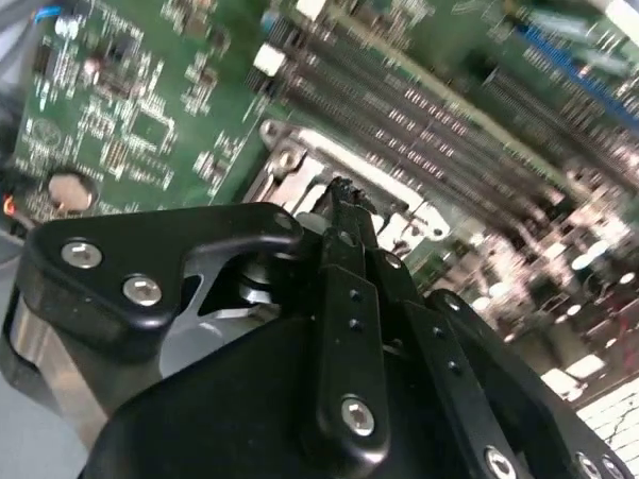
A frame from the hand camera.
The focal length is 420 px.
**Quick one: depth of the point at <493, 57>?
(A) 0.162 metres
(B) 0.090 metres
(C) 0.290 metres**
A

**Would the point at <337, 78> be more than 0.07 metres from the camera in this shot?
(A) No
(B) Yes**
B

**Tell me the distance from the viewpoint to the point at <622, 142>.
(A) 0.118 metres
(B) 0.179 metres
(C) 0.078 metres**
B

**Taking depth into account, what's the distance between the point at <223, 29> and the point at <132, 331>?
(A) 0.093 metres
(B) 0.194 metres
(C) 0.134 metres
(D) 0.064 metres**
C

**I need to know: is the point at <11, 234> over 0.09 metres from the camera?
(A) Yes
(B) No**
A

